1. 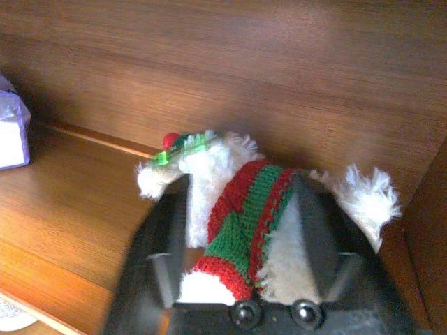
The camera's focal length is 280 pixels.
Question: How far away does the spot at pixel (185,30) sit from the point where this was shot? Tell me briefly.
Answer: 21.9 centimeters, roughly.

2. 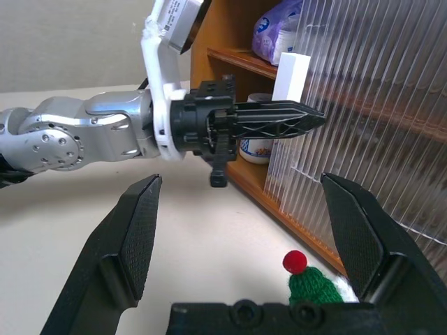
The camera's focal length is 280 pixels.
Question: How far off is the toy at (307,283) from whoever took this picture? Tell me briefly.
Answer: About 15.3 centimeters.

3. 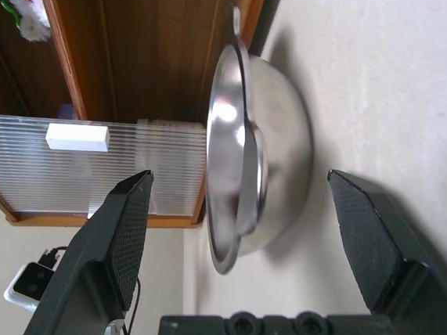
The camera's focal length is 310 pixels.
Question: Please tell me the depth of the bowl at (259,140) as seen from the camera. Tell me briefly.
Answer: Approximately 10.7 centimeters.

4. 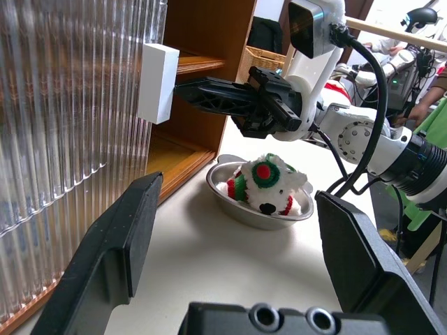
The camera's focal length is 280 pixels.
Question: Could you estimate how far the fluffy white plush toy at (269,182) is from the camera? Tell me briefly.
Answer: Roughly 32.1 centimeters from the viewpoint.

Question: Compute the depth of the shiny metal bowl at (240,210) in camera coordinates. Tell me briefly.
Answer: Approximately 33.8 centimeters.

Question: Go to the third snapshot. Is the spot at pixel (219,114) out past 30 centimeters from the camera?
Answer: no

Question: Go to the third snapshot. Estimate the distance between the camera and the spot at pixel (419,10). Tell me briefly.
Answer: Around 9.2 centimeters.

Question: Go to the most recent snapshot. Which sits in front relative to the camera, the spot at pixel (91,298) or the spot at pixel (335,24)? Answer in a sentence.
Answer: The spot at pixel (91,298) is closer to the camera.

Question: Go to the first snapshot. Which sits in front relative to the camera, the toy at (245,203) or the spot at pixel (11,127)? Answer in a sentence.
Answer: That's the toy at (245,203).

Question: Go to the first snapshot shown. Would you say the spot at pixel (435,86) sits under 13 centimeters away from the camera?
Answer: no

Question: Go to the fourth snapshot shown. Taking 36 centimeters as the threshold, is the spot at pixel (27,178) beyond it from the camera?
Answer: no

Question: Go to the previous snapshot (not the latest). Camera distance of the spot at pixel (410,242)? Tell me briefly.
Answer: Roughly 7.0 centimeters.

